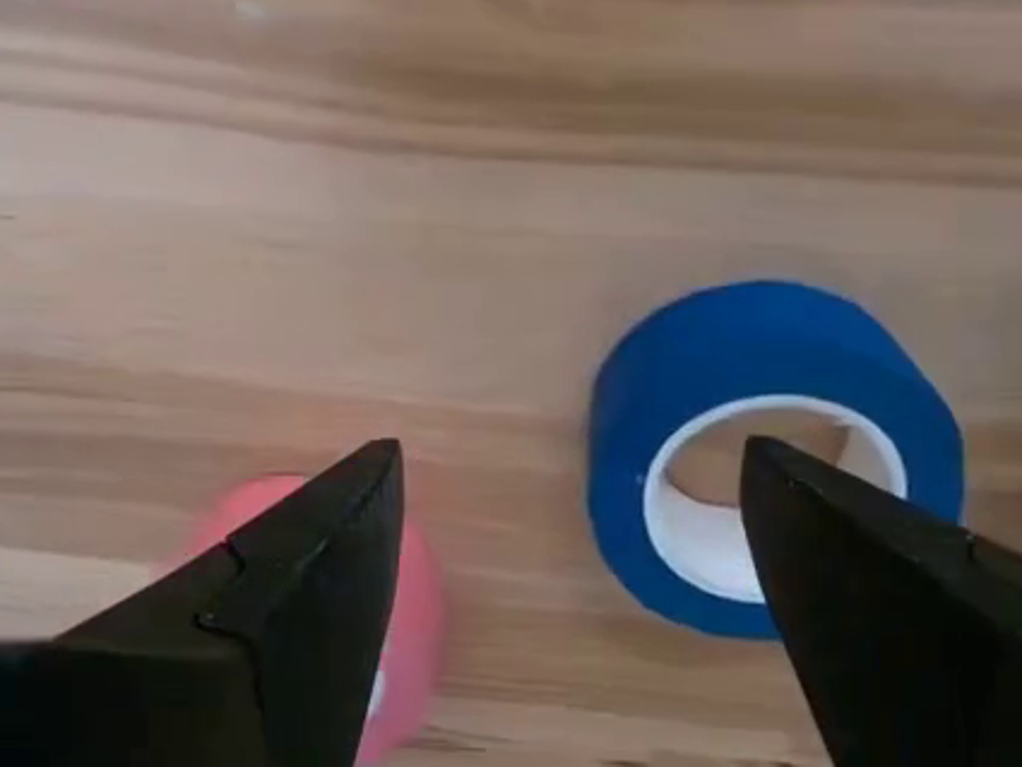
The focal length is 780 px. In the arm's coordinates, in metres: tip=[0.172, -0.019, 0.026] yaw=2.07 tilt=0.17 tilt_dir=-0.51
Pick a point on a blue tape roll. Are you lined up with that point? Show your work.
Blue tape roll: pixel (765, 345)
Where the gripper would land: (600, 334)
Error right in the picture ≈ 0.027 m
Error up in the picture ≈ 0.007 m
Picture right, in the arm's axes = (cos(yaw), sin(yaw)) = (cos(2.07), sin(2.07)) = (-0.479, 0.878)
Picture up, in the arm's axes = (-sin(yaw), cos(yaw)) = (-0.878, -0.479)
Move = error right · picture right + error up · picture up = 0.027 · (-0.479, 0.878) + 0.007 · (-0.878, -0.479) = (-0.019, 0.020) m
New position = tip + move = (0.172, -0.019) + (-0.019, 0.020) = (0.153, 0.001) m
Length of the move = √((-0.019)² + 0.020²) = 0.028 m
Lined up (within 0.02 m)? 0.028 ≥ 0.02, so no
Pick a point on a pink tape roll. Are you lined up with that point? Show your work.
Pink tape roll: pixel (412, 650)
Where the gripper would land: (600, 334)
Error right in the picture ≈ -0.038 m
Error up in the picture ≈ -0.074 m
Picture right, in the arm's axes = (cos(yaw), sin(yaw)) = (cos(2.07), sin(2.07)) = (-0.479, 0.878)
Picture up, in the arm's axes = (-sin(yaw), cos(yaw)) = (-0.878, -0.479)
Move = error right · picture right + error up · picture up = -0.038 · (-0.479, 0.878) + (-0.074) · (-0.878, -0.479) = (0.083, 0.002) m
New position = tip + move = (0.172, -0.019) + (0.083, 0.002) = (0.255, -0.017) m
Length of the move = √(0.083² + 0.002²) = 0.083 m
Lined up (within 0.02 m)? 0.083 ≥ 0.02, so no
